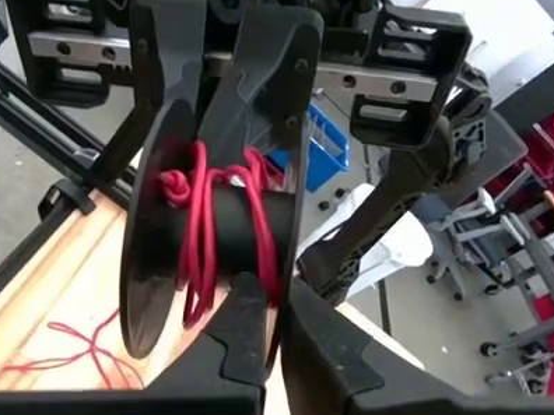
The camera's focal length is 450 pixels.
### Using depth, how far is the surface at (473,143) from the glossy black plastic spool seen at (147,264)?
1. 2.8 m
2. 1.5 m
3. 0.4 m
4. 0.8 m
3

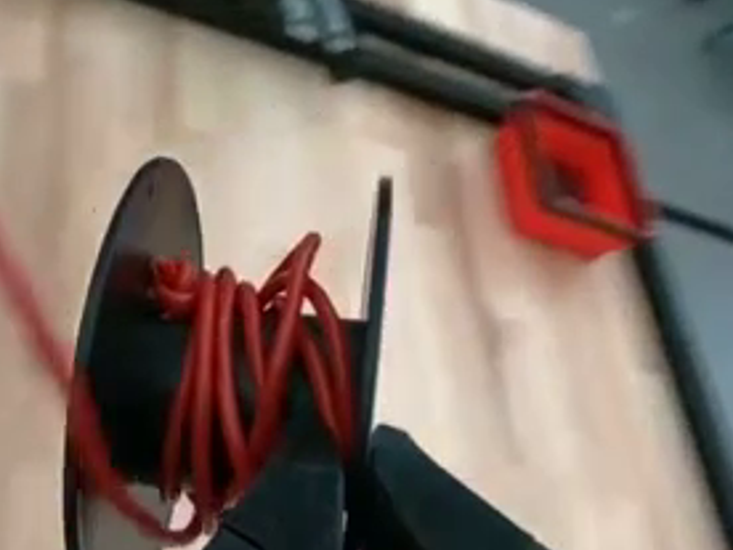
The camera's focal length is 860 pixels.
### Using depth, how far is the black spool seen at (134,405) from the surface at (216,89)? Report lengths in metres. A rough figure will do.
0.5 m

